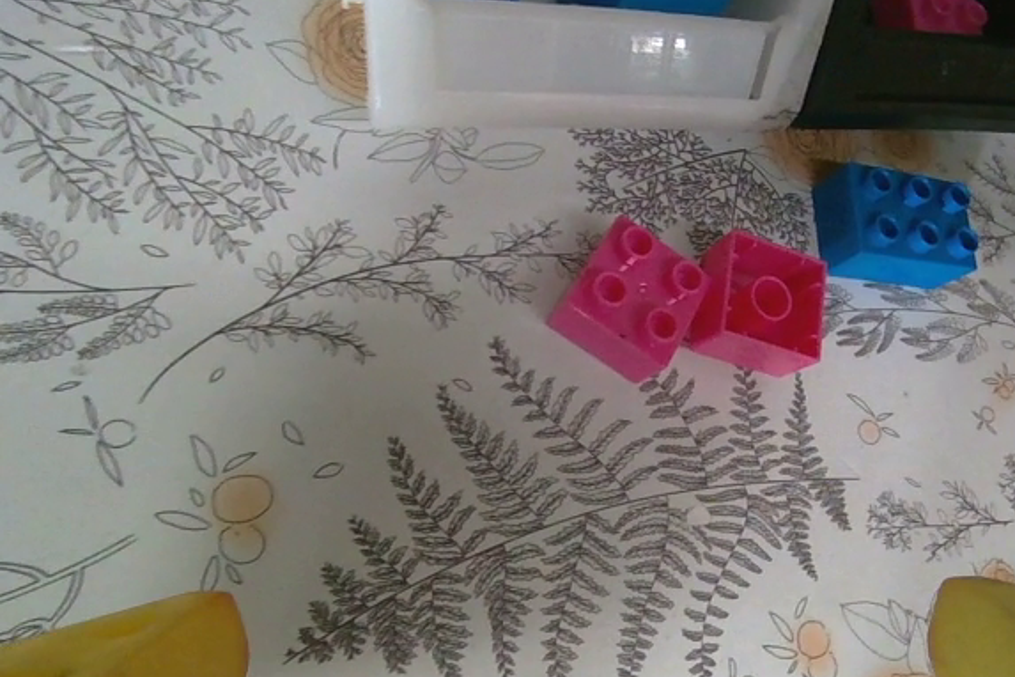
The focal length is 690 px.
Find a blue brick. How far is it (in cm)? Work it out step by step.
Pixel: (891, 225)
Edges: (815, 216), (977, 236)
Apparent size = √((977 - 815)² + (236 - 216)²) = 163 px
Actual size ≈ 5.1 cm
Depth = focal length × actual size / apparent size = 690 × 5.1 / 163 = 21.6 cm
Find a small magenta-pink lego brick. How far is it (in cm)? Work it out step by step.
Pixel: (627, 312)
Edges: (597, 358), (671, 248)
Apparent size = √((671 - 597)² + (358 - 248)²) = 133 px
Actual size ≈ 3.6 cm
Depth = focal length × actual size / apparent size = 690 × 3.6 / 133 = 18.7 cm
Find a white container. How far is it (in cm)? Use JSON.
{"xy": [454, 61], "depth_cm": 15.8}
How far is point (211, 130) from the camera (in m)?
0.17
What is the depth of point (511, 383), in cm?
18.5
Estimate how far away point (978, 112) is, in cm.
22.3
